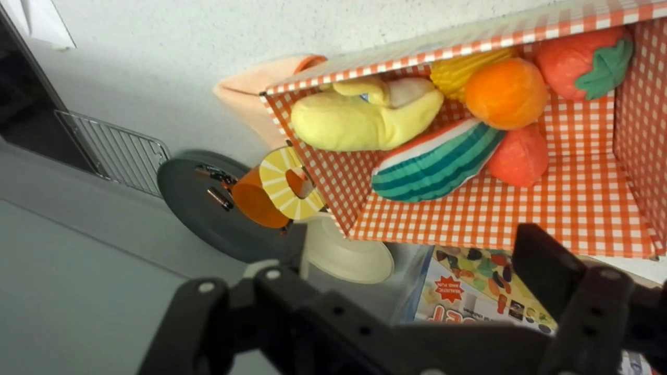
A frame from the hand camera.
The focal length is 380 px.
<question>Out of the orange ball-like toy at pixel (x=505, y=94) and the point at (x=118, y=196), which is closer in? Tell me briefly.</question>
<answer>Should be the orange ball-like toy at pixel (x=505, y=94).</answer>
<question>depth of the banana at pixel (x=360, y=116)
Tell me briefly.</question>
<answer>About 0.299 metres from the camera.</answer>
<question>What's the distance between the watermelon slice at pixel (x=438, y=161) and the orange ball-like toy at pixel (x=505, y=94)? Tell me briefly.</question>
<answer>Close to 0.072 metres.</answer>
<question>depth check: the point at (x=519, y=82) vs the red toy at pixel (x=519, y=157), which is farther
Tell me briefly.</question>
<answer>The red toy at pixel (x=519, y=157) is further.</answer>
